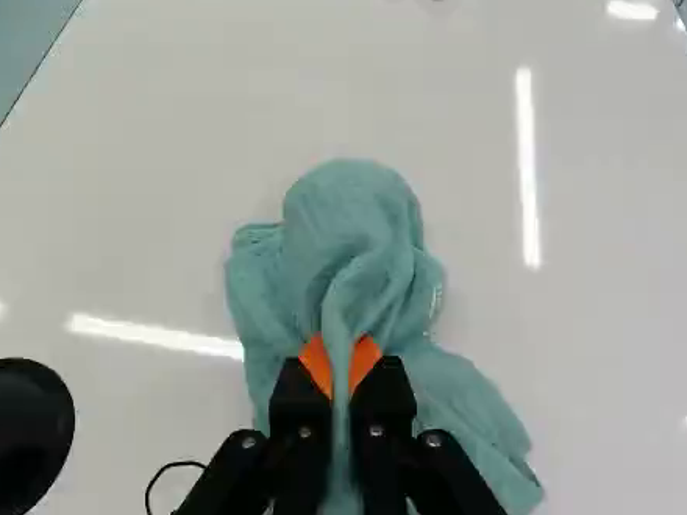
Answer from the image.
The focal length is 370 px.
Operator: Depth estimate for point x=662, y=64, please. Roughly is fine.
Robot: approx. 14 in
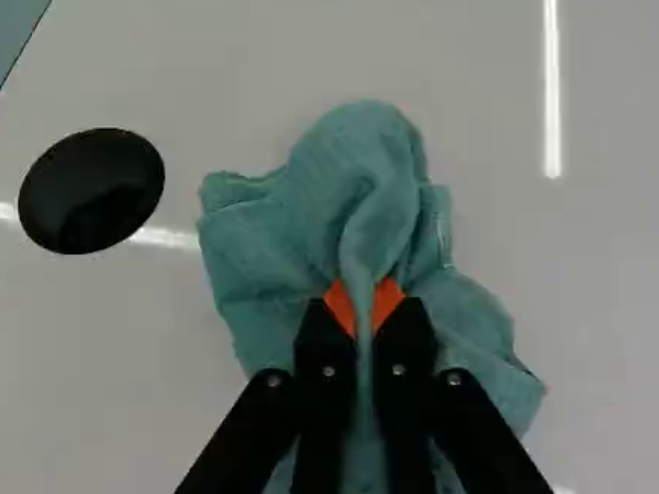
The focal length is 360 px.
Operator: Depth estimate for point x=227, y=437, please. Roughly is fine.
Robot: approx. 4 in
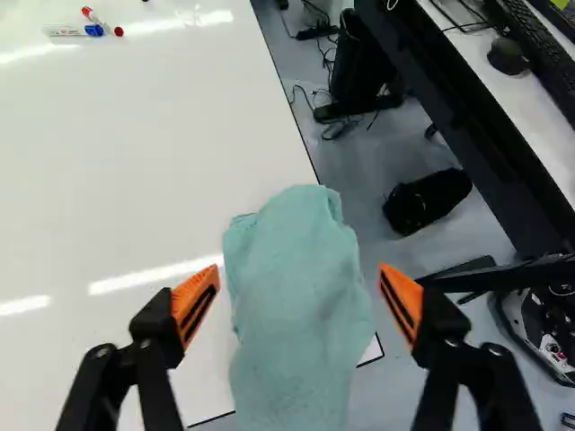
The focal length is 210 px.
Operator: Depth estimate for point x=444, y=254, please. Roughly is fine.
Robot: approx. 44 in
